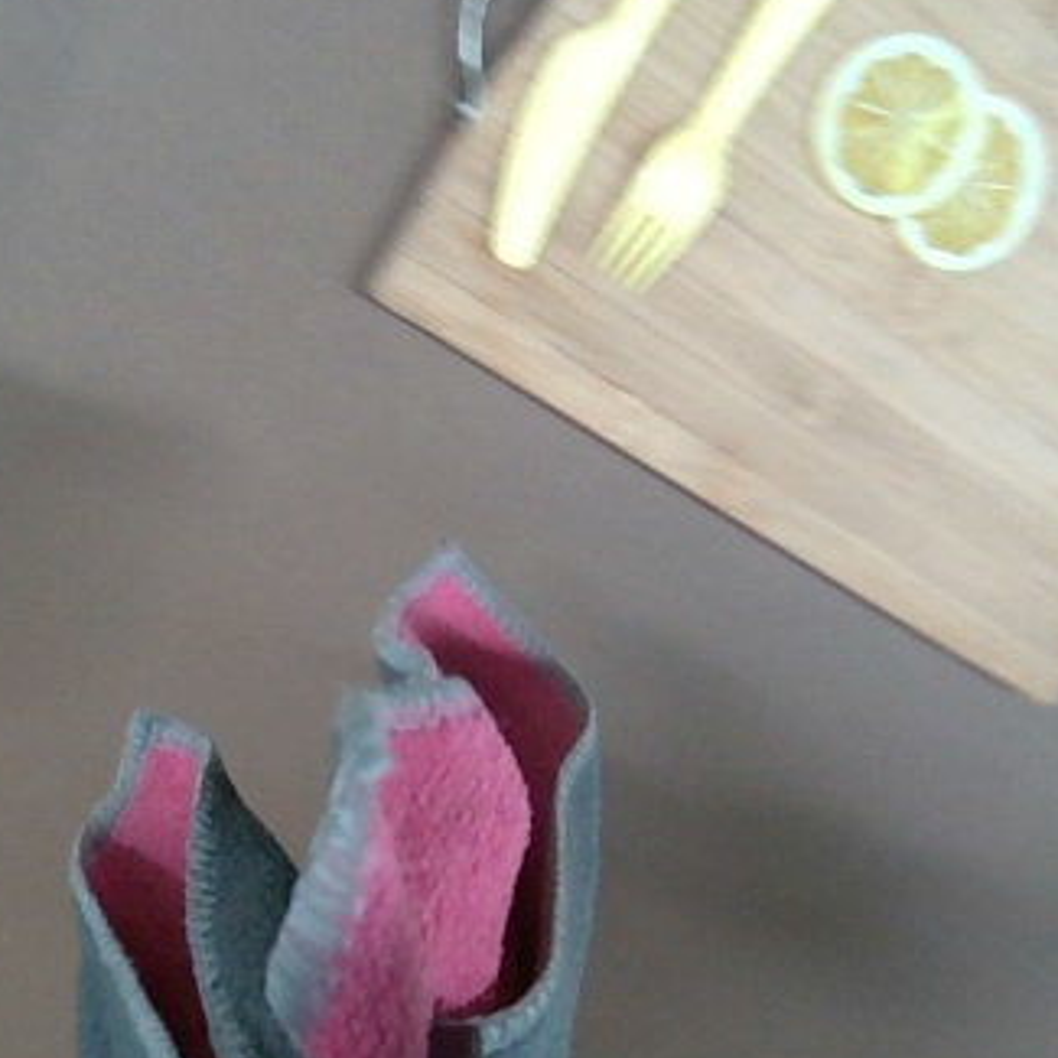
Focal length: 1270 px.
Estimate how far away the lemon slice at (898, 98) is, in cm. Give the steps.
Real size ≈ 5.9 cm
Opposite edges: (898, 34), (898, 216)
Size in pixels = 216 - 34 = 182 px
Distance from the camera = focal length × real size / size in pixels = 1270 × 5.9 / 182 = 41.2 cm
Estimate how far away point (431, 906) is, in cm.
14.3
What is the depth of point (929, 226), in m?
0.45
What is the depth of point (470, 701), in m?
0.14
